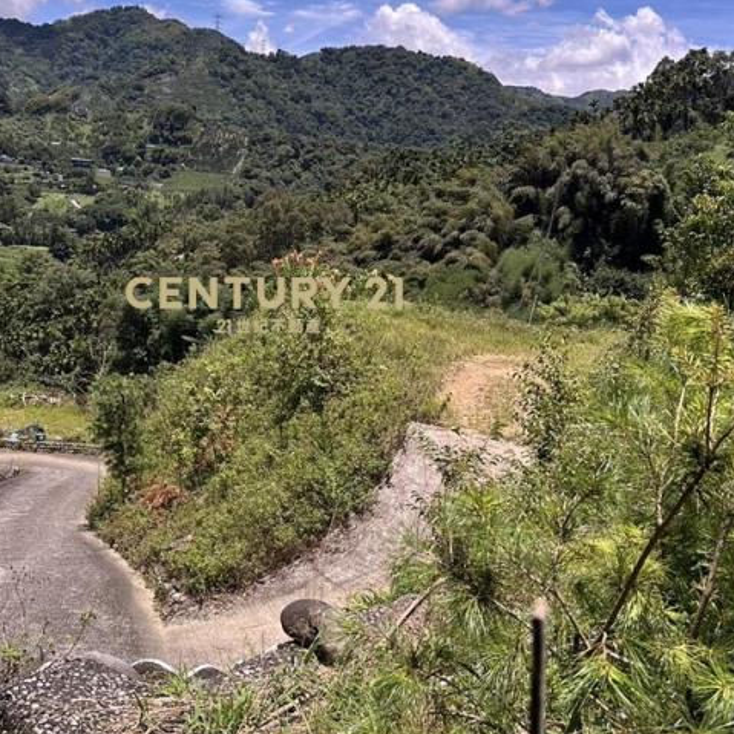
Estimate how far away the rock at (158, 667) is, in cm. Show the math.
Endpoints: (132, 666), (176, 669)
Physical size ≈ 32.8 cm
Apparent size = √((176 − 132)² + (669 − 666)²) = 44 px
Focal length ≈ 730 px
Distance from the camera = focal length × physical size ÷ apparent size = 730 × 32.8 ÷ 44 = 544.2 cm
